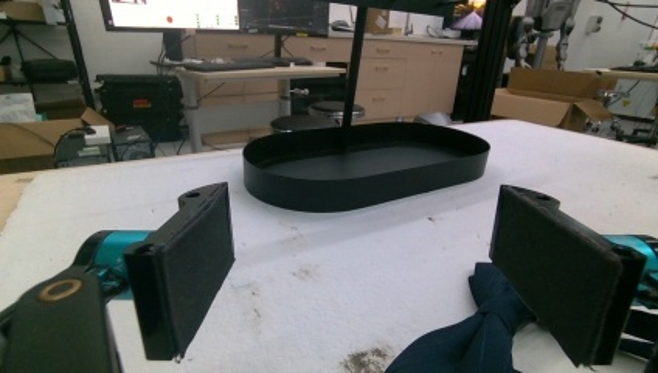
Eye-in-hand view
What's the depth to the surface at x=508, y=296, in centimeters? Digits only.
17.2
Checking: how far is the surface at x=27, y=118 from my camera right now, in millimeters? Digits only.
1956
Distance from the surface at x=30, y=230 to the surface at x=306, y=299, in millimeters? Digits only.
218
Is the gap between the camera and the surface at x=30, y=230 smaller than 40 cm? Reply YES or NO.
YES
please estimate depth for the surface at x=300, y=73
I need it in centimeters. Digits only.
158.4
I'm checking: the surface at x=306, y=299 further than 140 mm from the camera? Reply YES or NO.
YES
